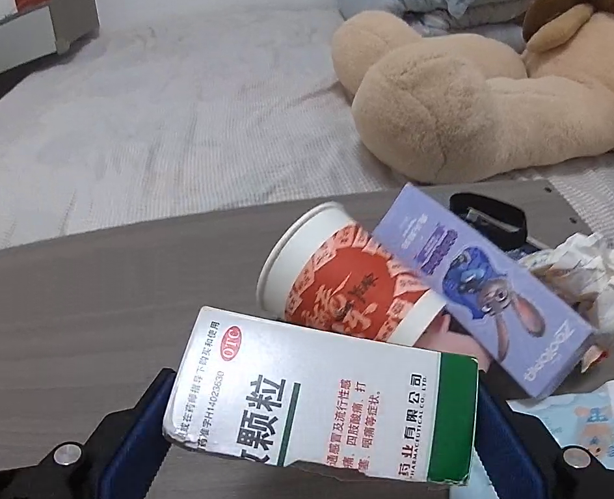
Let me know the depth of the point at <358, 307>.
181 mm

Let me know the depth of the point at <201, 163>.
563 mm

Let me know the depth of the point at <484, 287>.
192 mm

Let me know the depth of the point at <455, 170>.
448 mm

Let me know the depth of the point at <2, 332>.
233 mm

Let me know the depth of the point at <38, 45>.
1035 mm

